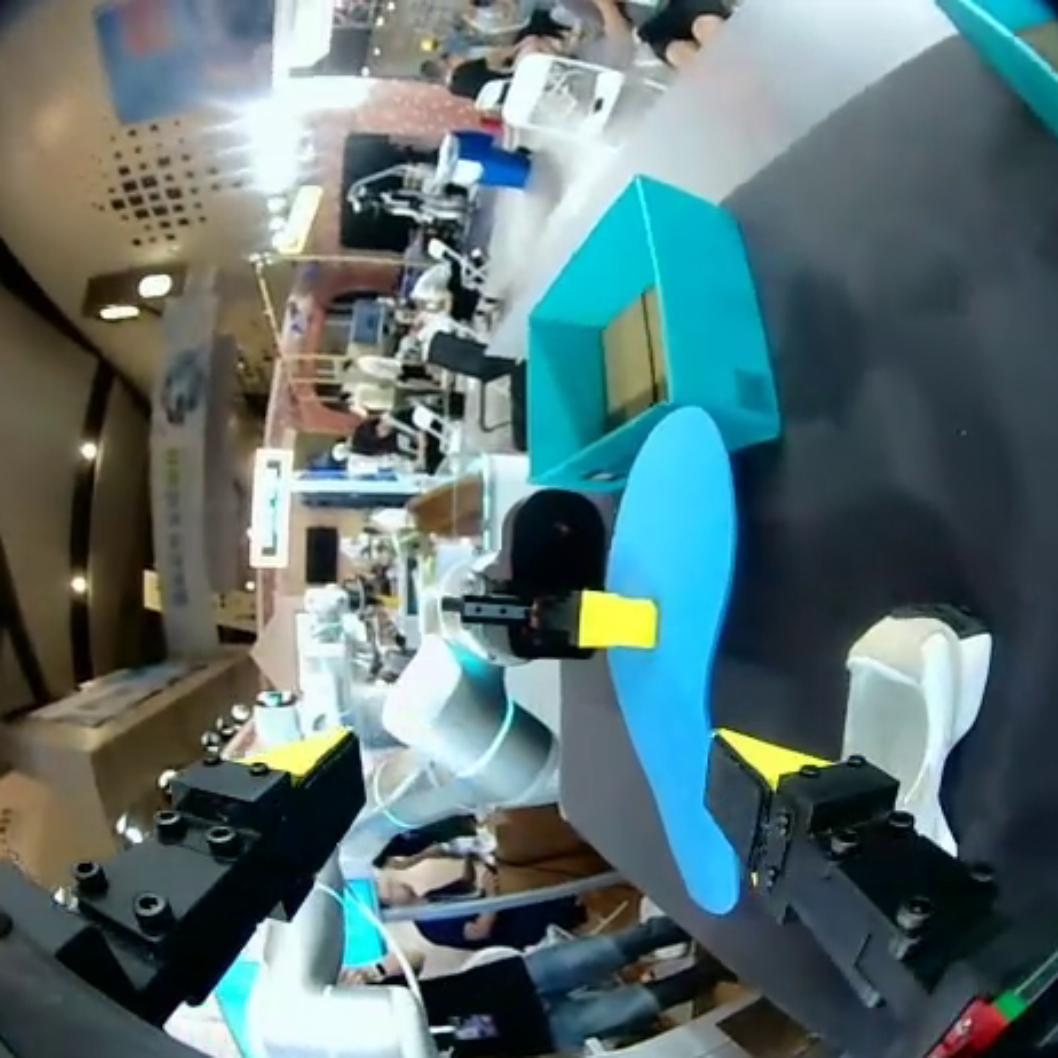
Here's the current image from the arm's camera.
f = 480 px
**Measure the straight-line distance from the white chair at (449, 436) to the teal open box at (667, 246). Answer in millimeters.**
3850 millimetres

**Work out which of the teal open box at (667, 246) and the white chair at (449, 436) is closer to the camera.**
the teal open box

